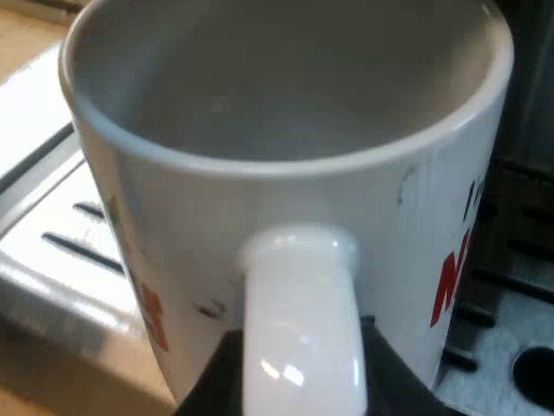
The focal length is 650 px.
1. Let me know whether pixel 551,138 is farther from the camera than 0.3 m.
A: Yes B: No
B: No
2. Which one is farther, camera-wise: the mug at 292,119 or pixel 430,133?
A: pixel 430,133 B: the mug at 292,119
B: the mug at 292,119
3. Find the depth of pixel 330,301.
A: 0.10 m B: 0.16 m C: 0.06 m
A: 0.10 m
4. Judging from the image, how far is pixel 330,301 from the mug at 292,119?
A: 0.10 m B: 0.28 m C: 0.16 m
A: 0.10 m
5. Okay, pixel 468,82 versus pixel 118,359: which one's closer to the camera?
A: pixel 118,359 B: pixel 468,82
B: pixel 468,82
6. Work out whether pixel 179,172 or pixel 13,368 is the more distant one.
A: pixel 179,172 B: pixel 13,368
B: pixel 13,368
